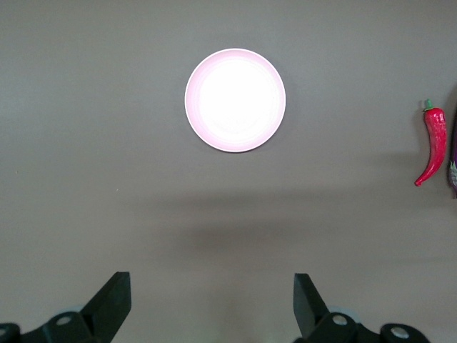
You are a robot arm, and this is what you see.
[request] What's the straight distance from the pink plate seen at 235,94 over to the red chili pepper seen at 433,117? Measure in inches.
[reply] 15.5 inches or so.
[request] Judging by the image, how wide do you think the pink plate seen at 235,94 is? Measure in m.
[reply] About 0.196 meters, judging by the image.
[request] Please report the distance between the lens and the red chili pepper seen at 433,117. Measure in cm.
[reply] The camera is 54.1 centimeters from the red chili pepper seen at 433,117.
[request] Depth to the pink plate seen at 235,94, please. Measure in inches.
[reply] Looks like 21.7 inches.
